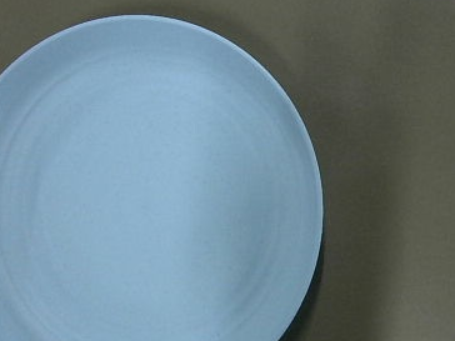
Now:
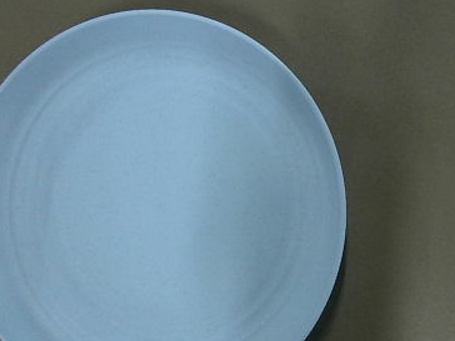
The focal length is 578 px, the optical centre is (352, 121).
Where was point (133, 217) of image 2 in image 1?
[117, 217]
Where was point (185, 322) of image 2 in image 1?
[166, 320]
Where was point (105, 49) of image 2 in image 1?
[94, 52]
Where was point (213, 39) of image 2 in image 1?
[199, 45]
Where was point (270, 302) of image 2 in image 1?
[249, 301]
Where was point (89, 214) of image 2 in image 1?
[74, 212]
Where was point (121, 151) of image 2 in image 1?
[108, 152]
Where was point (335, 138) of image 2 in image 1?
[316, 142]
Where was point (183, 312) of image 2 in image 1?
[164, 310]
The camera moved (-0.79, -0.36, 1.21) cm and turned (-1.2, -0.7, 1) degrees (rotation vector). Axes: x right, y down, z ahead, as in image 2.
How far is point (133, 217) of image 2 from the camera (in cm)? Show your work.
Match in image 1: (117, 217)
Lens distortion: small
Without the rotation = (117, 217) rotated by (1.2, 0.7, -1) degrees = (128, 208)
Disparity in y = 208 - 217 = -9 px, too small to triangulate
Estimated depth: about 34.6 cm
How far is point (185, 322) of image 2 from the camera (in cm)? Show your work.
Match in image 1: (166, 320)
Lens distortion: small
Without the rotation = (166, 320) rotated by (1.2, 0.7, -1) degrees = (178, 309)
Disparity in y = 309 - 322 = -13 px
Pixels from centre = 309 - 121 = 188 px
Depth = (focal length * move down - pixels from centre * move ahead) / disparity = (578 * (-0.36) - 188 * 1.21) / (-13) = (-208.08 - 227.48) / (-13) = -435.56 / (-13) = 33.5 cm
